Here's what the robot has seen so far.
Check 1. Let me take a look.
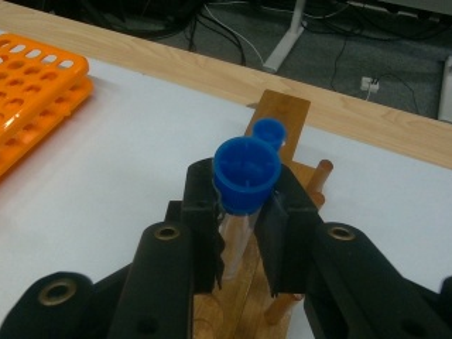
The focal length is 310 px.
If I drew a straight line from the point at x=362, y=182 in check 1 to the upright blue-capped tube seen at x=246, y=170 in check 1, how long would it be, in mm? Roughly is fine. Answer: 234
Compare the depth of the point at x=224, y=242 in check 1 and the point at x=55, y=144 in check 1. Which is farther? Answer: point at x=55, y=144 in check 1
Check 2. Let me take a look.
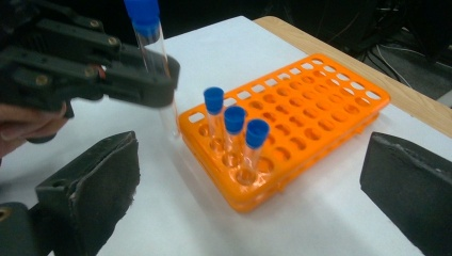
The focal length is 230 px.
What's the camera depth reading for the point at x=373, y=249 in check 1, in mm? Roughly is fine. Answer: 66
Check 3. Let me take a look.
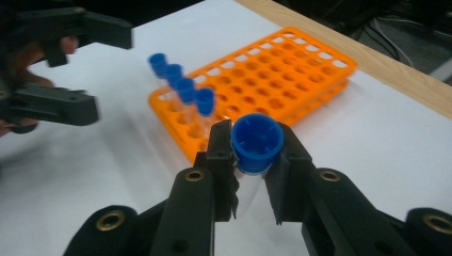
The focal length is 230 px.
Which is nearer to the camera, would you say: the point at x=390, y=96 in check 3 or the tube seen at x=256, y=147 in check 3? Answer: tube seen at x=256, y=147 in check 3
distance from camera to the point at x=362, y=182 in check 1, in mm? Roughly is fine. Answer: 291
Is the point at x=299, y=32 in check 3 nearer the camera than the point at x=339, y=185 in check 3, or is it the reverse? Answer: point at x=339, y=185 in check 3
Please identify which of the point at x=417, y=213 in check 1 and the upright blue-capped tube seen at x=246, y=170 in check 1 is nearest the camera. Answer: upright blue-capped tube seen at x=246, y=170 in check 1
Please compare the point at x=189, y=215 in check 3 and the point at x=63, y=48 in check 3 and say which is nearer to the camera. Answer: point at x=189, y=215 in check 3
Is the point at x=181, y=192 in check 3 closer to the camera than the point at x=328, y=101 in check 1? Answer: Yes.
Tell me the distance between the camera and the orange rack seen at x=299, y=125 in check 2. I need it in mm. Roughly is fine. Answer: 259
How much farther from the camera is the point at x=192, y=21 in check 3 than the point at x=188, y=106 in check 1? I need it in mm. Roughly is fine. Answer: 128
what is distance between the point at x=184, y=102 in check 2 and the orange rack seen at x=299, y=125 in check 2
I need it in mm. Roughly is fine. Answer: 172
